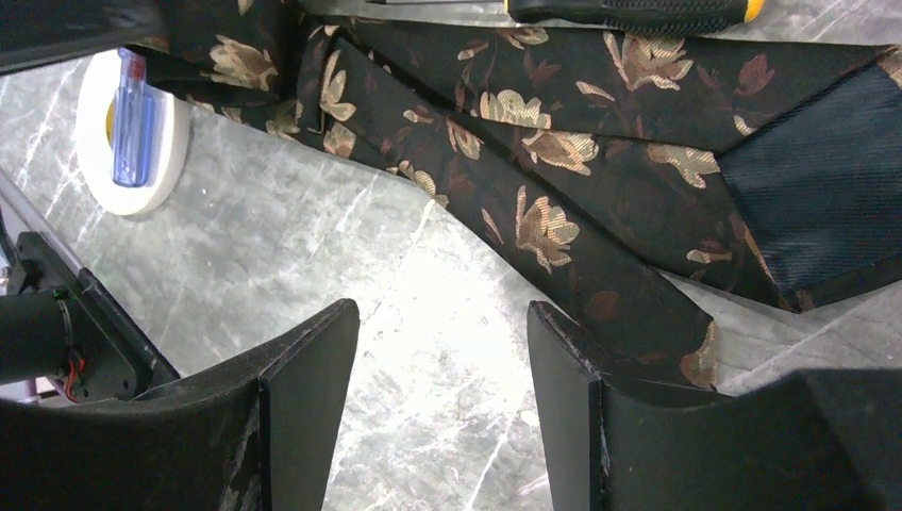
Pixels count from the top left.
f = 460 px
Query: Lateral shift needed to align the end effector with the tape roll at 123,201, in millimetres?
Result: It's 222 millimetres to the left.
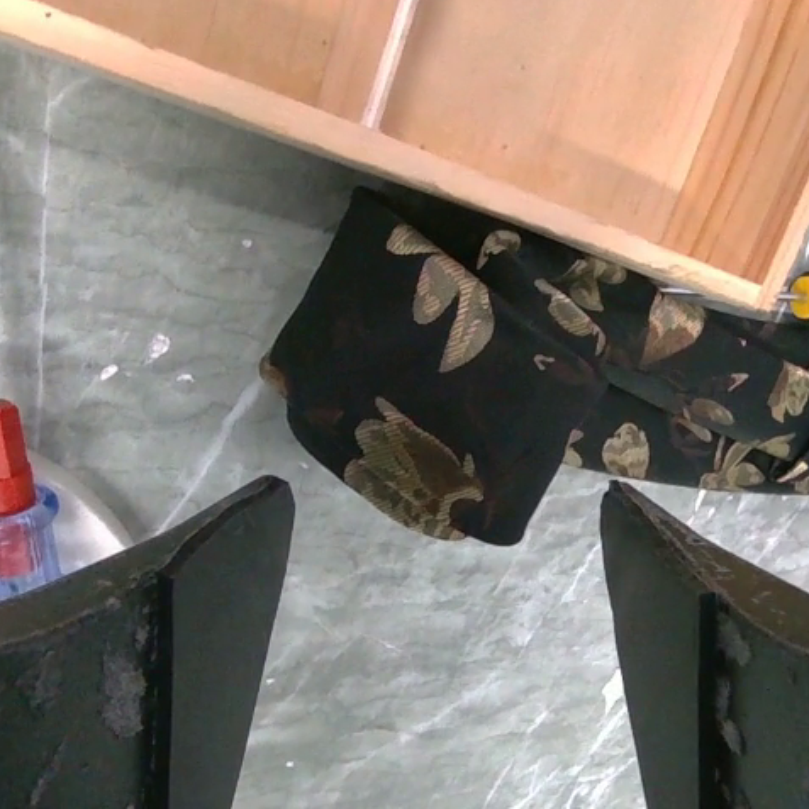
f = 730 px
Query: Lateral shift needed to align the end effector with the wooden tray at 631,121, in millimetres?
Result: It's 49 millimetres to the right.
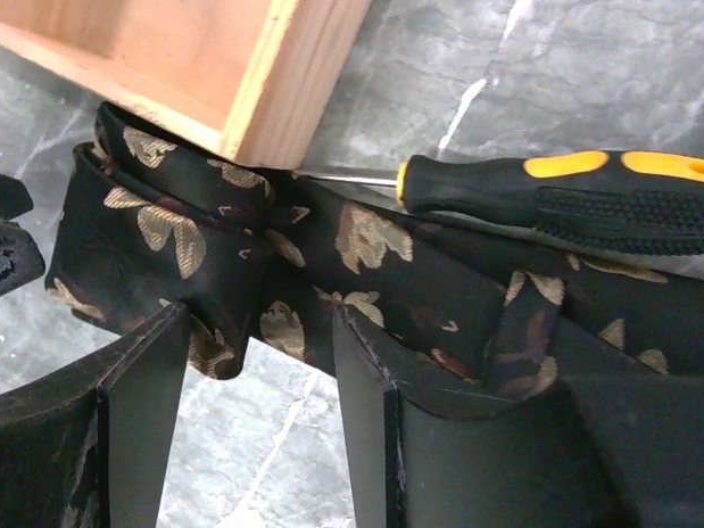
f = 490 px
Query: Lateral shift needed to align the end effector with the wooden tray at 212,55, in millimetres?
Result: It's 19 millimetres to the left.
